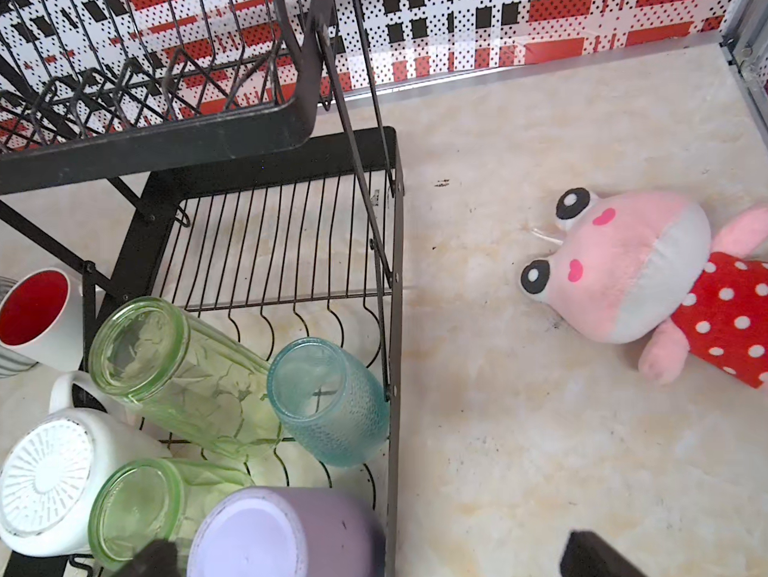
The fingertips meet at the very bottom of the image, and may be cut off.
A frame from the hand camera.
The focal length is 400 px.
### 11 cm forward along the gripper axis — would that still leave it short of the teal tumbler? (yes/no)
Yes

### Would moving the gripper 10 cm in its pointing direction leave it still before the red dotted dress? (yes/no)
Yes

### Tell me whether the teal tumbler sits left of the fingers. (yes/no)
Yes

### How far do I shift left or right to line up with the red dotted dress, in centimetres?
25.4 cm to the right

